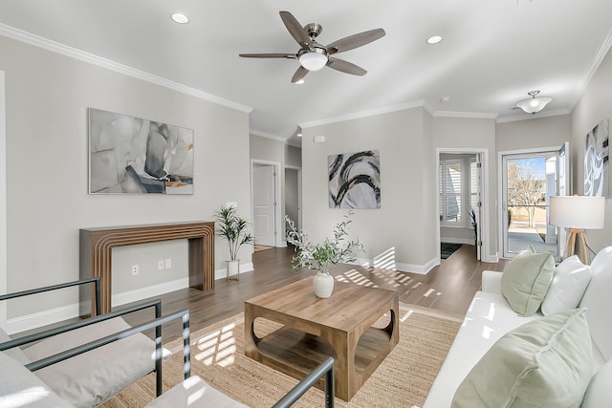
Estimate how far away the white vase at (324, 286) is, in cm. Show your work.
Edges: (323, 272), (323, 298)
Actual span ≈ 19.0 cm
Span in pixels = 298 - 272 = 26 px
Focal length ≈ 300 px
Distance = focal length × actual span / span in pixels = 300 × 19.0 / 26 = 219.2 cm
